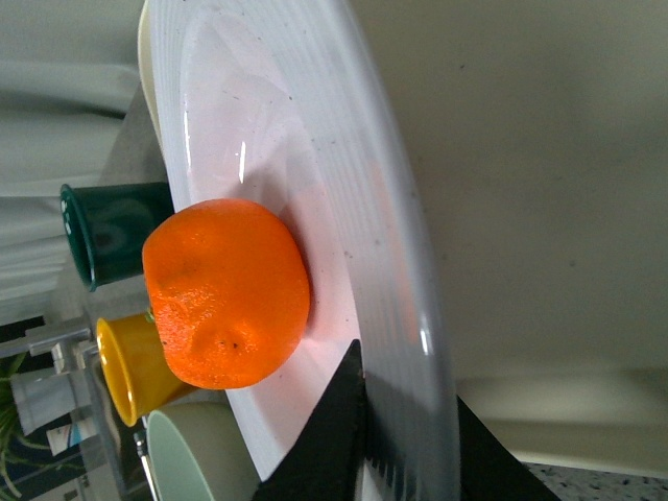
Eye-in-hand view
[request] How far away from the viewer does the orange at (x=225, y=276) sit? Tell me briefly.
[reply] Maybe 14.0 cm.
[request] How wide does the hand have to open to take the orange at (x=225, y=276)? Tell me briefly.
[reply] Around 5.5 cm, I'd say.
